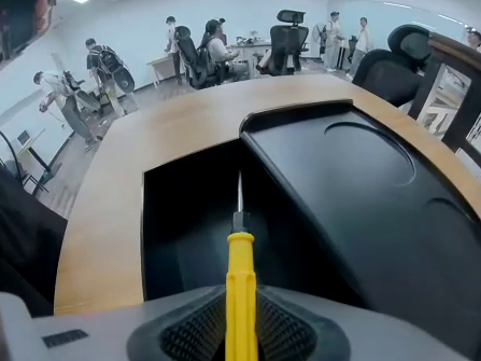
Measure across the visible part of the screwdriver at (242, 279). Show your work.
Real size ≈ 2.0 cm
Edge pixels: (226, 279), (255, 279)
Apparent size = 255 - 226 = 29 px
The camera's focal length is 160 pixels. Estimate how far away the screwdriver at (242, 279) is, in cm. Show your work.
Distance from the camera = focal length · real size / apparent size = 160 · 2.0 / 29 = 11.0 cm
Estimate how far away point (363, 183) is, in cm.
9.1
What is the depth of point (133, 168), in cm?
24.3
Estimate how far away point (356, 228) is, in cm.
7.4
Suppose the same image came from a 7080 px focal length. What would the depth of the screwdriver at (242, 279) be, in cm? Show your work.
Distance from the camera = focal length · real size / apparent size = 7080 · 2.0 / 29 = 488.3 cm
